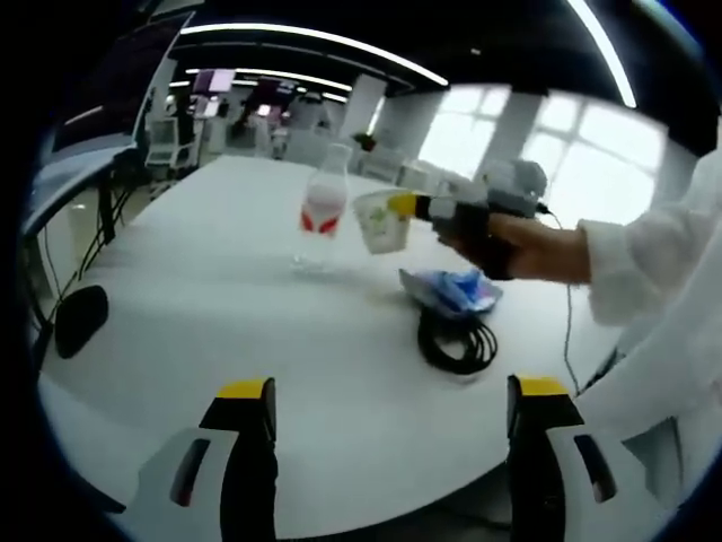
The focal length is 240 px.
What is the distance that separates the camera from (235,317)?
0.708ft

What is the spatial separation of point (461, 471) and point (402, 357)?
0.468ft

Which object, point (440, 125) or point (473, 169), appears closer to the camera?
point (473, 169)

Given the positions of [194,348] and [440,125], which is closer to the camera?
[194,348]

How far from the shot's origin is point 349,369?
22.1cm

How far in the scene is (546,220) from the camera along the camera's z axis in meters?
2.123

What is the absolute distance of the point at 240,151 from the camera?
2022 millimetres

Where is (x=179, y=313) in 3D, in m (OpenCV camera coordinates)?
(-0.217, 0.038, 0.184)

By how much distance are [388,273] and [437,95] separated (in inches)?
202.22

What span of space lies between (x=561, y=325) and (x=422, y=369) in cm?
48.7

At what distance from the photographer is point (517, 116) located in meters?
2.343

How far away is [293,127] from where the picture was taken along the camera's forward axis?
2.246 metres

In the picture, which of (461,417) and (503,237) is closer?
(461,417)

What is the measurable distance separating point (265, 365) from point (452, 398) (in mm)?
193

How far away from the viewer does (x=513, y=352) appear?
0.332 metres

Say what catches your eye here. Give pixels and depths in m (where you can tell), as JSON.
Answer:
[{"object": "clear plastic cup", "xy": [380, 220]}, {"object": "bottle", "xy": [324, 209], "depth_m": 0.277}, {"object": "coiled black cable", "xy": [457, 341]}]

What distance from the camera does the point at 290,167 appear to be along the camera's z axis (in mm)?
866

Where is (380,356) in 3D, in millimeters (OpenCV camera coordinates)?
(-3, 85, 250)
